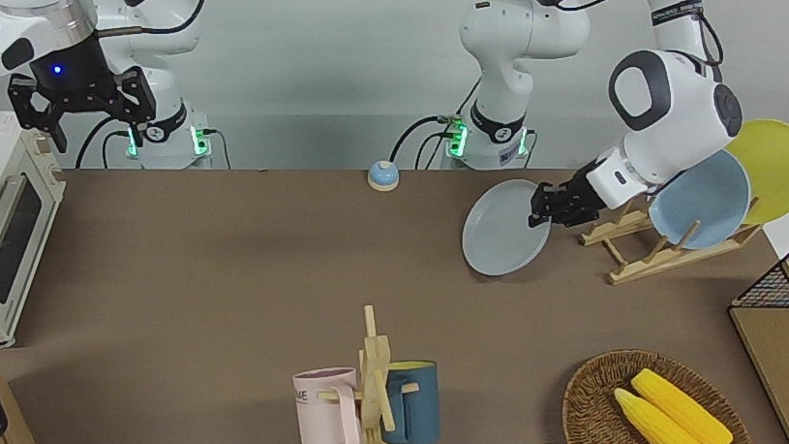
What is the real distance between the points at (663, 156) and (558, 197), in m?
0.178
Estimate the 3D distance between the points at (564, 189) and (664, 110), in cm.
19.3
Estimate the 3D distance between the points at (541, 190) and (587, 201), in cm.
7.3
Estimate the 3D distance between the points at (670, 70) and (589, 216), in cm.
27.4
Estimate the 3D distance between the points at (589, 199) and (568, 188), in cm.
3.8
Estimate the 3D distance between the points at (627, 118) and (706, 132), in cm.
10.3
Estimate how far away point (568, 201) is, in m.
0.973
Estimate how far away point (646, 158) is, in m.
0.841
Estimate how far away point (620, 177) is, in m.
0.861
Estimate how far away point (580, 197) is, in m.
0.940
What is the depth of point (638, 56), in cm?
83.0
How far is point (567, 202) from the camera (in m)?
0.973
